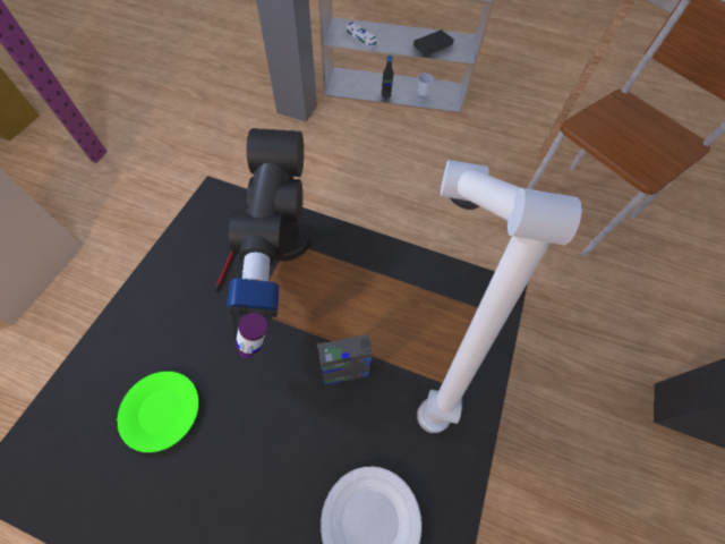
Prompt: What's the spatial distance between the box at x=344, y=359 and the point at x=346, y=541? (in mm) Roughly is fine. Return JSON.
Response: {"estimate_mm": 338}

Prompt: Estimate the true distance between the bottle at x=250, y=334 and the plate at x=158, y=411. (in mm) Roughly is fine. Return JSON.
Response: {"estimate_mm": 332}

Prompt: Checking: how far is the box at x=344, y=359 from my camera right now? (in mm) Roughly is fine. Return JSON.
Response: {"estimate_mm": 759}

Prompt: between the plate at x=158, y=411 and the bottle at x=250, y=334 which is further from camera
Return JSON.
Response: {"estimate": "plate"}

